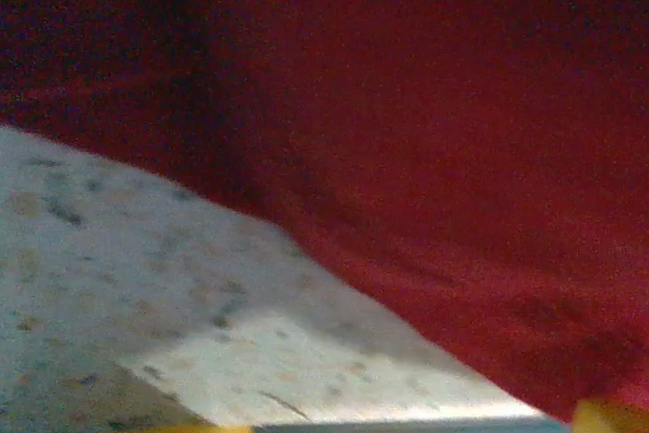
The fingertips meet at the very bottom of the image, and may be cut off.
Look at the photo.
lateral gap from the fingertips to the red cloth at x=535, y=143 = 0.016 m right.
